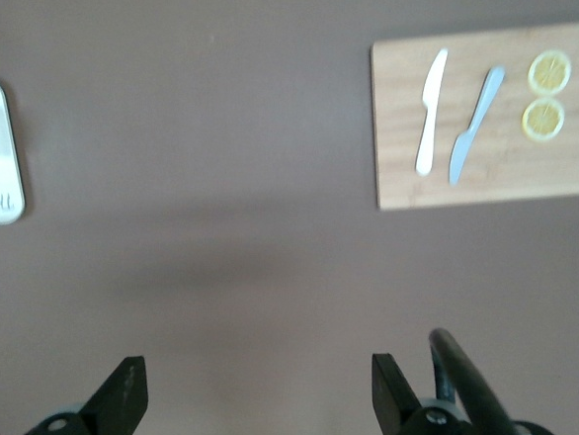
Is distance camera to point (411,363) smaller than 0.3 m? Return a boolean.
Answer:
False
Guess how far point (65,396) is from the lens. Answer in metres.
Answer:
0.645
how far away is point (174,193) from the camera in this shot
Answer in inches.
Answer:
23.2
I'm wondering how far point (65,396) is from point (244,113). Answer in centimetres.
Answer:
56.9
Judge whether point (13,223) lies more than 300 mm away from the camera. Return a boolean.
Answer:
True
